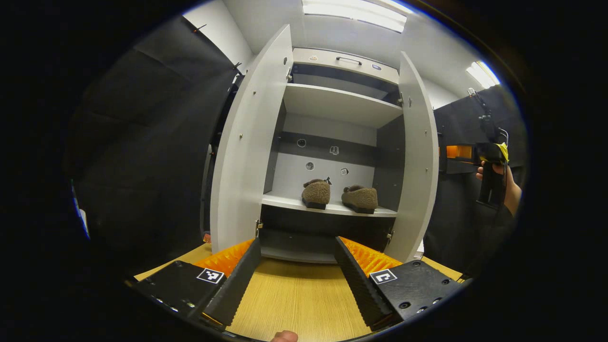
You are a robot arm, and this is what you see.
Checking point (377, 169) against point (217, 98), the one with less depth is point (377, 169).
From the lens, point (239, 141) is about 22 centimeters away.
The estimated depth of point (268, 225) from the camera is 66 centimeters.
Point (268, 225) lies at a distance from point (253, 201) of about 38 centimeters.
